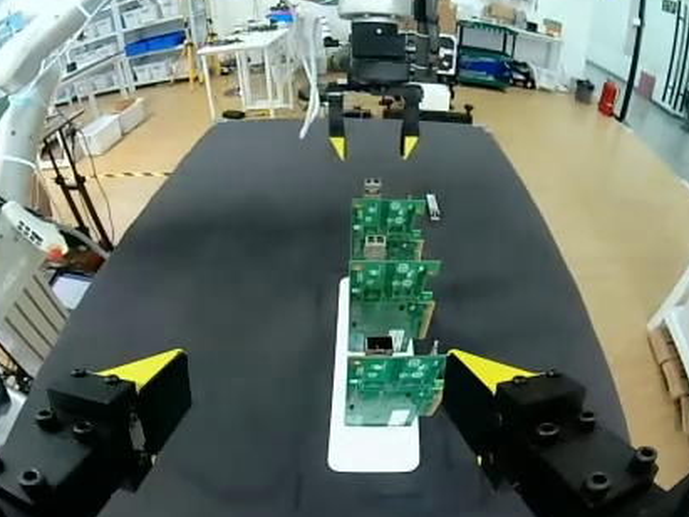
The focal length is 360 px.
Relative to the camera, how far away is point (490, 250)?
46.6 centimetres

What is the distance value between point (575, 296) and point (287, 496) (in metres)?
0.410

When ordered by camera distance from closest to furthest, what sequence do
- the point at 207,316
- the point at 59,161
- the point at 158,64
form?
the point at 207,316 → the point at 59,161 → the point at 158,64

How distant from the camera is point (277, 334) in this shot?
1.227 feet

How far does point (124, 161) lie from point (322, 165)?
2.334m

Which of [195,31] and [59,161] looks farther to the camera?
[195,31]

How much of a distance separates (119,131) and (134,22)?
1.938 metres

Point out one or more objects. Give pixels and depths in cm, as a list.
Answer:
- cards (391, 284): 26.1 cm
- module (435, 205): 53.4 cm
- rack (372, 442): 28.3 cm

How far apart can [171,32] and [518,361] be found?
453.8cm

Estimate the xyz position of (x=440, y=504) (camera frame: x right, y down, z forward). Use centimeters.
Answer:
(8.3, 21.1, 24.1)

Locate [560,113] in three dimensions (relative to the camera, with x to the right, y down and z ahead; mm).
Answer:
(2220, -1418, 2887)

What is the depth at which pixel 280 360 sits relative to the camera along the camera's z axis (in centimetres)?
35.1

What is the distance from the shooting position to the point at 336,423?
0.298 metres

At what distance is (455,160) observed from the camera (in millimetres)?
649

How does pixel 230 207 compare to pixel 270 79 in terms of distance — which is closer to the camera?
pixel 230 207

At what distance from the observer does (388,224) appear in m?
0.315

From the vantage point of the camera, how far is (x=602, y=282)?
136.3 centimetres

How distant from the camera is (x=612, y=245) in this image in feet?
5.030
